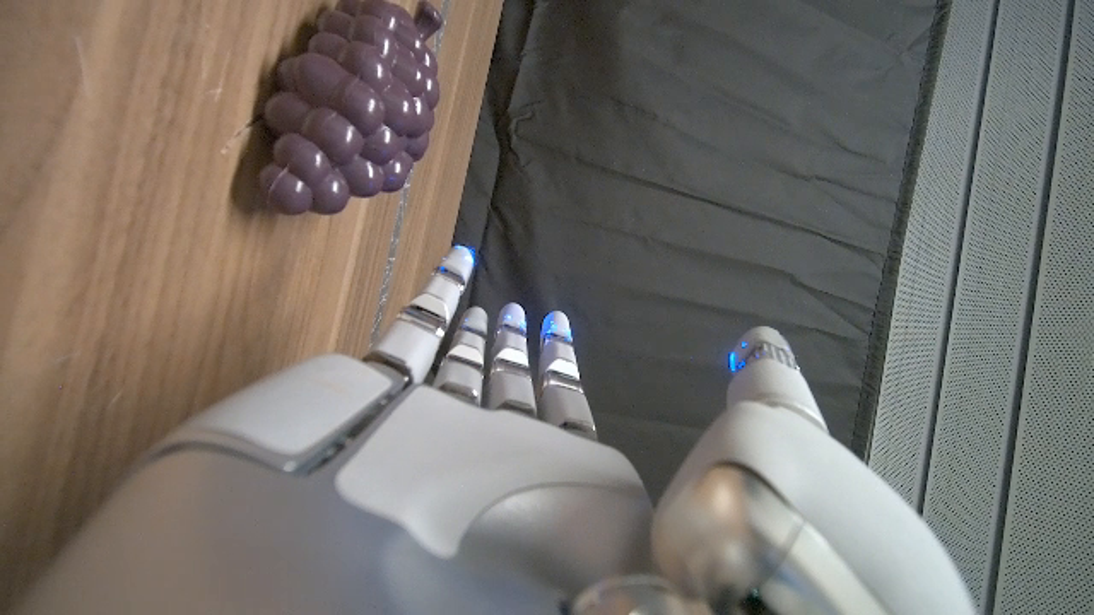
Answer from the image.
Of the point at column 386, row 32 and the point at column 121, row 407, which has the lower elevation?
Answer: The point at column 121, row 407
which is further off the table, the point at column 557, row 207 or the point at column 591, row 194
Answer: The point at column 591, row 194
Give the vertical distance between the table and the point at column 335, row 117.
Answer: 3.2 centimeters
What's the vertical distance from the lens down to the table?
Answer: 12.2 centimeters
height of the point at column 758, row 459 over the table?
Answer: 15.8 centimeters
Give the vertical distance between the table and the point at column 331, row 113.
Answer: 3.1 centimeters
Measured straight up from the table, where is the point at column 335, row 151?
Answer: 3.4 centimeters
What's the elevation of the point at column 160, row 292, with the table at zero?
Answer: 0.0 centimeters
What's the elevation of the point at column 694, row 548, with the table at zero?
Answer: 15.2 centimeters
